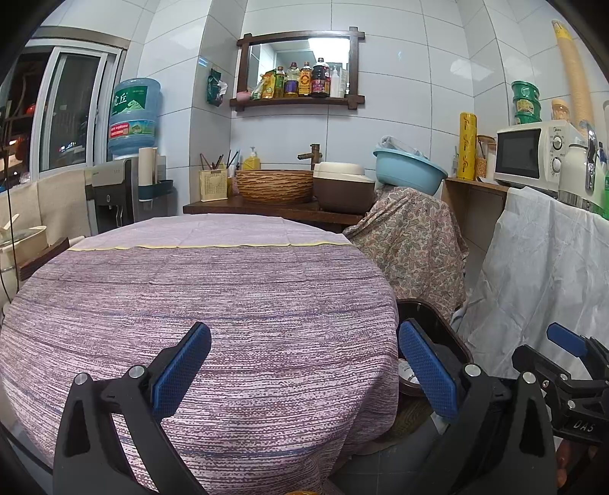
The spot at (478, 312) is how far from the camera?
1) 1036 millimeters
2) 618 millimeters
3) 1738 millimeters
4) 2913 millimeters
2
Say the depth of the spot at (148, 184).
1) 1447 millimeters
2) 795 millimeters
2
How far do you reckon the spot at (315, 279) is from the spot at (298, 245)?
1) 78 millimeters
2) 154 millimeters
2
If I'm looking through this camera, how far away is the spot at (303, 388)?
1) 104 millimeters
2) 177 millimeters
2
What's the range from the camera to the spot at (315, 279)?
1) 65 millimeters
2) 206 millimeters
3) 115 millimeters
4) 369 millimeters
4
